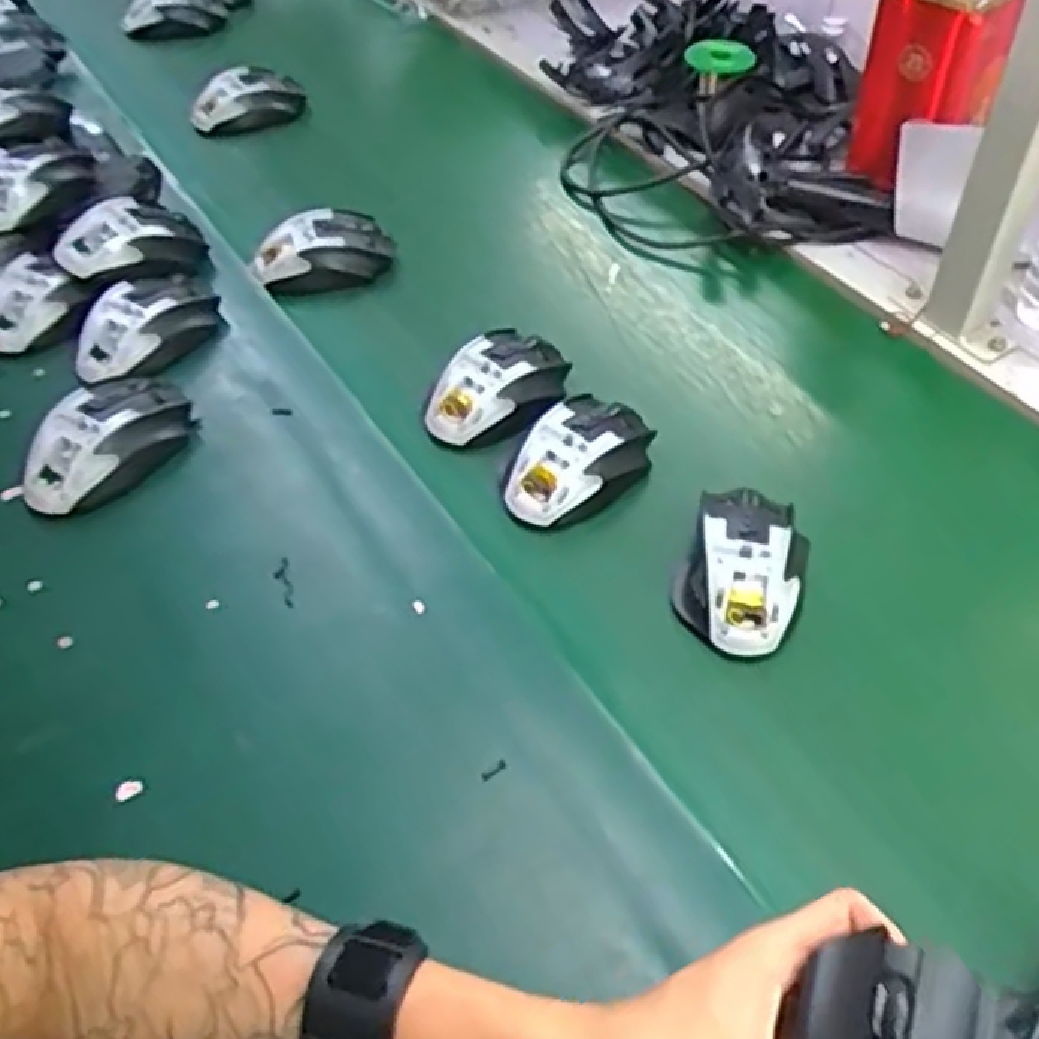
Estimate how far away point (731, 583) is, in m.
0.584
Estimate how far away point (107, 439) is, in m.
0.638
